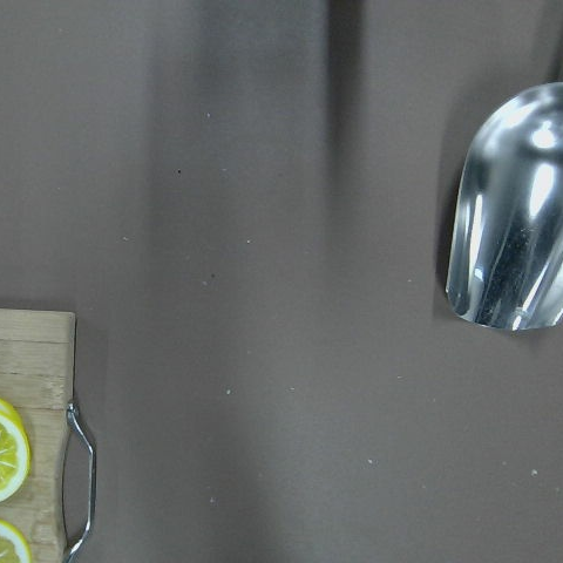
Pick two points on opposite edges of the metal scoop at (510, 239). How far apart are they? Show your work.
Real size ≈ 14.0 cm
Opposite edges: (510, 100), (510, 330)
Size in the image = 330 - 100 = 230 px
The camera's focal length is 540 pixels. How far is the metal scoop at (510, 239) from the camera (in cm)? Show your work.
Depth = focal length * real size / size in the image = 540 * 14.0 / 230 = 32.9 cm
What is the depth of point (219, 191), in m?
0.374
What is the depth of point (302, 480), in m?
0.363
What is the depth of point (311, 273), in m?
0.366
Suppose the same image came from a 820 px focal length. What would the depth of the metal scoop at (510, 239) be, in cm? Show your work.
Depth = focal length * real size / size in the image = 820 * 14.0 / 230 = 49.9 cm
